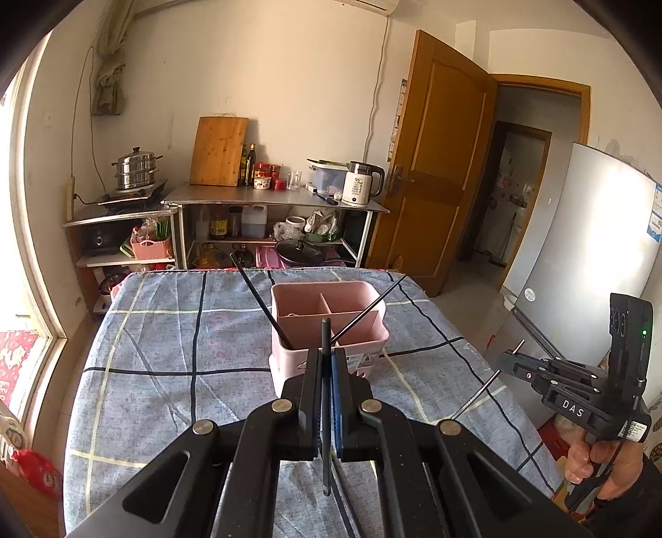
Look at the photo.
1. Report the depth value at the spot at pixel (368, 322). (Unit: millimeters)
366 mm.
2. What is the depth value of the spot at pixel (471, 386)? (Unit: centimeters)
40.3 cm.
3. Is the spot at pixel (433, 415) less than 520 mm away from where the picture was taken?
Yes.
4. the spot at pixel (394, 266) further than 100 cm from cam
Yes.
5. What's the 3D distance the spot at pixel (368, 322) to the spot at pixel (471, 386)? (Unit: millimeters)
258 mm.
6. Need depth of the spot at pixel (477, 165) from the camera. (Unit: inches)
58.4 in.
